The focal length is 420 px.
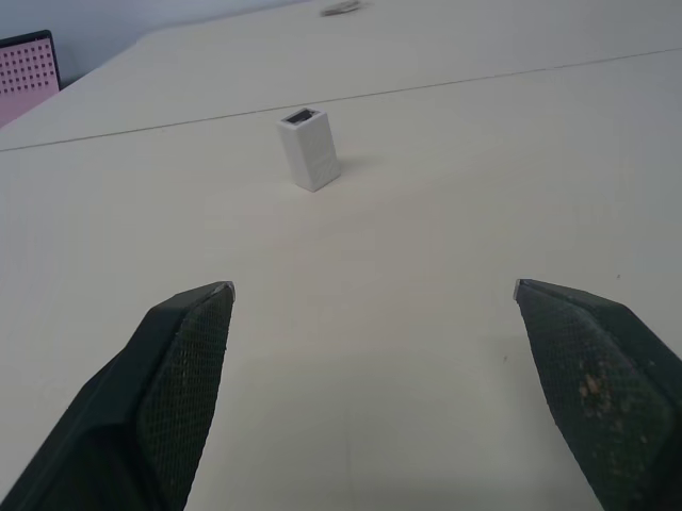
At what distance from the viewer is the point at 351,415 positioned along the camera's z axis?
0.397 ft

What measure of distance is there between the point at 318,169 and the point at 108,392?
0.187 m

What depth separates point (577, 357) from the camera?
2.95 inches

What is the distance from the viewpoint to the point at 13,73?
779mm

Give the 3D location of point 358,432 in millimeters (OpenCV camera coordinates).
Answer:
(5, 50, 119)

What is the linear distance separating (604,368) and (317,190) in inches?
7.37

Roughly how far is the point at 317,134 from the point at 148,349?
17.7cm

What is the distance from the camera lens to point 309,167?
0.227 metres

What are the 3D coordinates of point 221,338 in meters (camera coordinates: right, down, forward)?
(-0.027, 0.018, 0.095)

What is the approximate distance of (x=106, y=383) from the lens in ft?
0.199

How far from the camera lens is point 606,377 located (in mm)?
67

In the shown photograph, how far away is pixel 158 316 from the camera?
7.4cm

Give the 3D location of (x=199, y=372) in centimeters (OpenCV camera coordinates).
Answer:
(-2.6, 2.2, 7.8)

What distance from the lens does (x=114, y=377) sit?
61mm

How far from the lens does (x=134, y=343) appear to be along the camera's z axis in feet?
0.221
